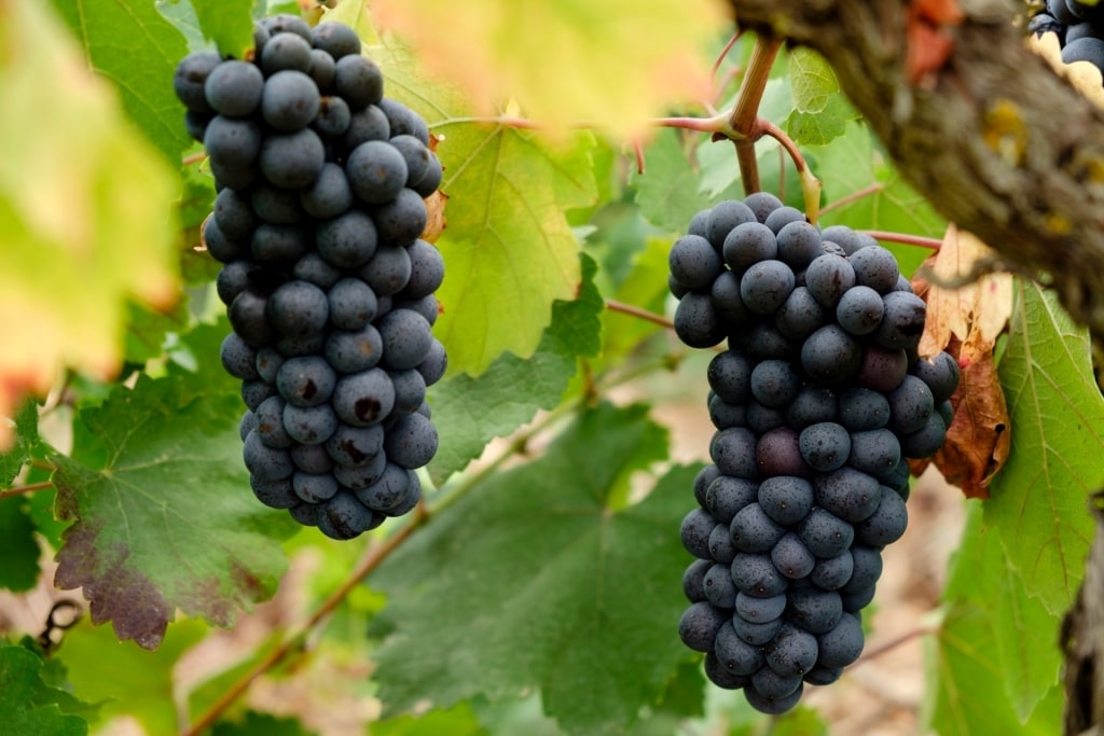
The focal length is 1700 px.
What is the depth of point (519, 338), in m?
0.483
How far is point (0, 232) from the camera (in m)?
0.279
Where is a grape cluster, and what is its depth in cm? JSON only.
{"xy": [320, 271], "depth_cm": 38.2}
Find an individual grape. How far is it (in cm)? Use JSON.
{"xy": [846, 495], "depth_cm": 41.7}
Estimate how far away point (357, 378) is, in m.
0.384
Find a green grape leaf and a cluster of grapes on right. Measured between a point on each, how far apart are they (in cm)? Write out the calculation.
Green grape leaf: at (165, 505), depth ≈ 49.0 cm
Cluster of grapes on right: at (797, 440), depth ≈ 42.4 cm
Offset in the image plane ≈ 17.5 cm
Depth offset = 49.0 - 42.4 = 6.6 cm
Total distance = √(offset in the image plane² + depth offset²) = √(17.5² + 6.6²) = 18.7 cm
